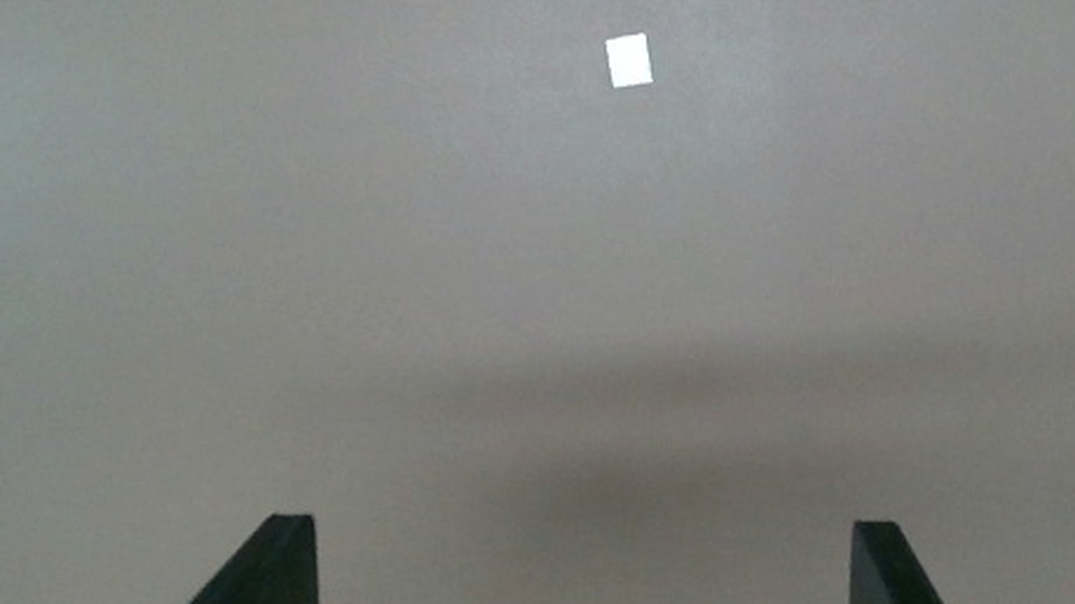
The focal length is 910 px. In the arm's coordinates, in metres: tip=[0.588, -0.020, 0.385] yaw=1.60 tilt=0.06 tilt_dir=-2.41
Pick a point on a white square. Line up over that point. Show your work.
White square: at (628, 57)
Where the gripper would land: (653, 267)
Error right in the image ≈ -0.013 m
Error up in the image ≈ 0.128 m
Image right, in the arm's axes = (cos(yaw), sin(yaw)) = (cos(1.60), sin(1.60)) = (-0.029, 1.000)
Image up, in the arm's axes = (-sin(yaw), cos(yaw)) = (-1.000, -0.029)
Move = error right * image right + error up * image up = -0.013 * (-0.029, 1.000) + 0.128 * (-1.000, -0.029) = (-0.128, -0.017) m
Goal = tip + move = (0.588, -0.020) + (-0.128, -0.017) = (0.460, -0.037) m
Distance to move = sqrt((-0.128)^2 + (-0.017)^2) = 0.129 m
Lined up already (within 0.02 m)? 0.129 >= 0.02, so no
